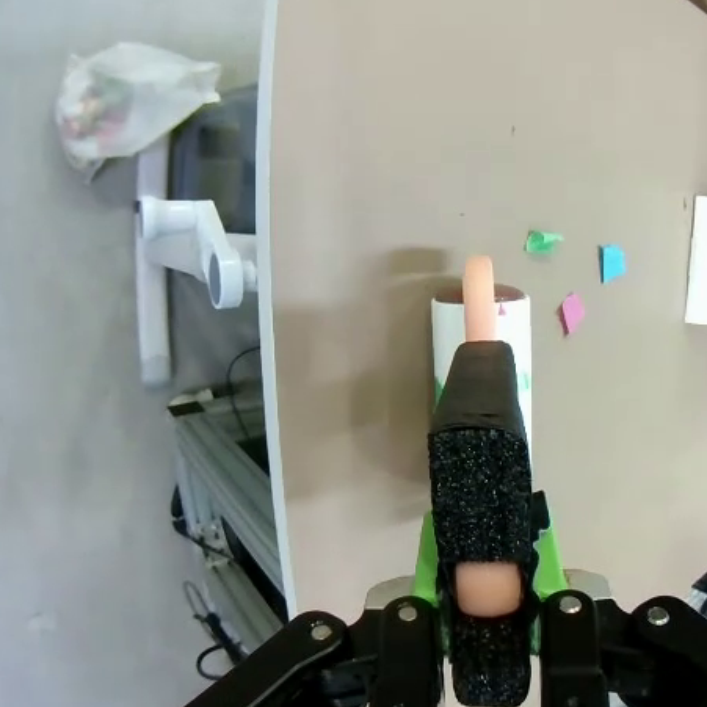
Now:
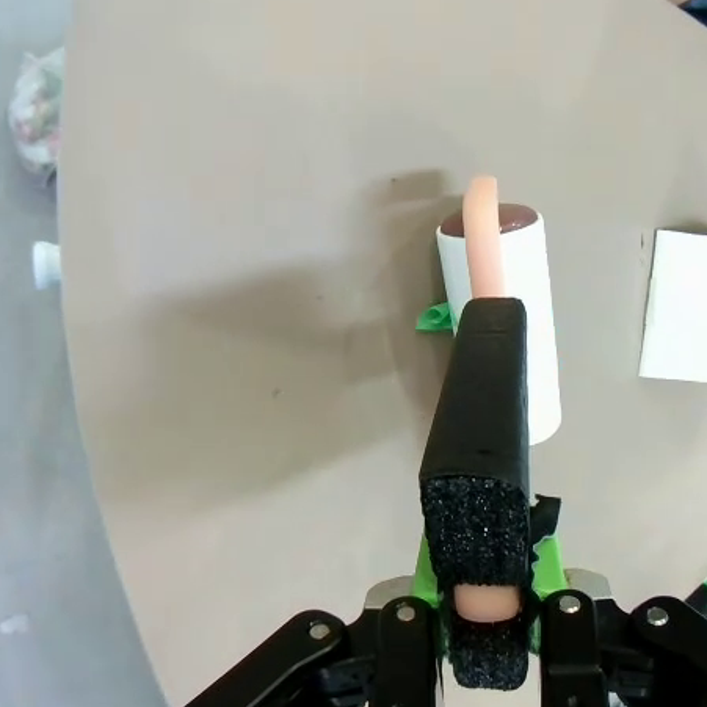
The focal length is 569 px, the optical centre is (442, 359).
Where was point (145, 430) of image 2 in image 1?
[321, 313]
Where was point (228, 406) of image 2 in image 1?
[388, 300]
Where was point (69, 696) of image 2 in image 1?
[97, 697]
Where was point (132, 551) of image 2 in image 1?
[294, 429]
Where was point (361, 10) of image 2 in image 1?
[487, 0]
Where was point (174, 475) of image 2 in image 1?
[341, 358]
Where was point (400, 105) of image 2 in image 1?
[515, 75]
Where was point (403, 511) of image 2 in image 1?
hidden
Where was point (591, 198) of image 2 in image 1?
[646, 164]
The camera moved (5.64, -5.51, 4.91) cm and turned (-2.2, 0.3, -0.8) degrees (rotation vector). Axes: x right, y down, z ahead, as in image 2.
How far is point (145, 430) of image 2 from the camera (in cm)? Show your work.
Same point in image 1: (321, 313)
Lens distortion: too large to triangulate
Estimated depth ≈ 18.7 cm
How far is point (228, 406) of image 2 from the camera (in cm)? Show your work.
Same point in image 1: (388, 300)
Lens distortion: too large to triangulate
Estimated depth ≈ 20.6 cm
